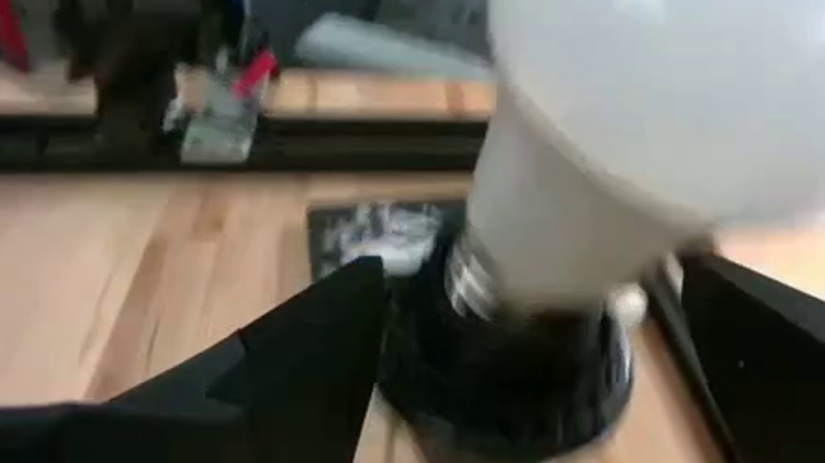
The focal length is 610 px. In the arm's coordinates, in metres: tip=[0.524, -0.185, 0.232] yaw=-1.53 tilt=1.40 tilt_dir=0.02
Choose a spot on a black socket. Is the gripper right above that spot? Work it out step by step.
Black socket: pixel (516, 368)
Going straight down, the gripper lands: below the image
Error right in the image ~ -0.005 m
Error up in the image ~ -0.011 m (measured parallel to the ground, though from here the point appears above the landing spot)
Image right, in the arm's axes = (cos(yaw), sin(yaw)) = (cos(-1.53), sin(-1.53)) = (0.041, -0.999)
Image up, in the arm's axes = (-sin(yaw), cos(yaw)) = (0.999, 0.041)
Move = error right * image right + error up * image up = -0.005 * (0.041, -0.999) + (-0.011) * (0.999, 0.041) = (-0.011, 0.005) m
New position = tip + move = (0.524, -0.185) + (-0.011, 0.005) = (0.513, -0.180) m
Length of the move = sqrt((-0.011)**2 + 0.005**2) = 0.012 m
Lined up (within 0.02 m)? 0.012 < 0.02, so yes
